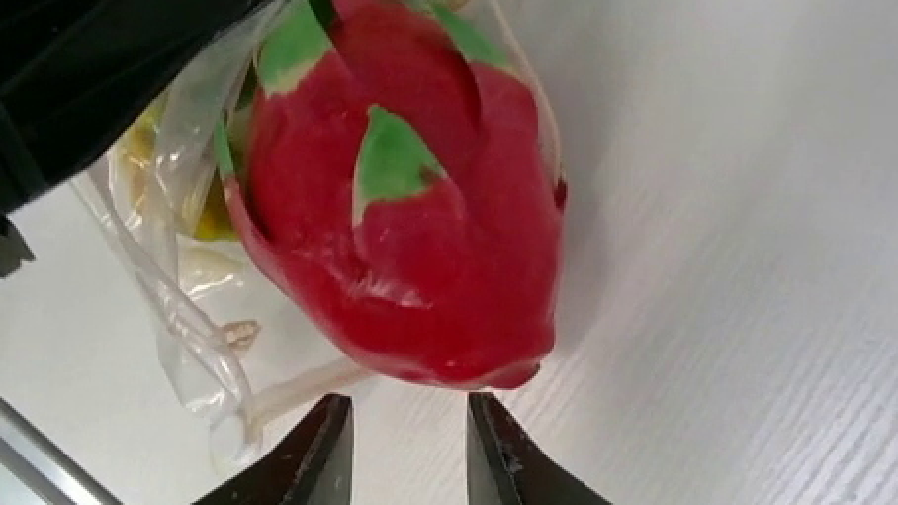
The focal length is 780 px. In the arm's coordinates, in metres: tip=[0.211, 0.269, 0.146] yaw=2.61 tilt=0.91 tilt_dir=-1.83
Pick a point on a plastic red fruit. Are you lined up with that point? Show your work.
Plastic red fruit: pixel (394, 199)
Going straight down, the gripper lands at: (482, 380)
Error right in the image ≈ -0.016 m
Error up in the image ≈ 0.045 m
Image right, in the arm's axes = (cos(yaw), sin(yaw)) = (cos(2.61), sin(2.61)) = (-0.862, 0.507)
Image up, in the arm's axes = (-sin(yaw), cos(yaw)) = (-0.507, -0.862)
Move = error right * image right + error up * image up = -0.016 * (-0.862, 0.507) + 0.045 * (-0.507, -0.862) = (-0.009, -0.047) m
Goal = tip + move = (0.211, 0.269) + (-0.009, -0.047) = (0.202, 0.222) m
Distance to move = sqrt((-0.009)^2 + (-0.047)^2) = 0.048 m
Lined up (within 0.02 m)? 0.048 >= 0.02, so no
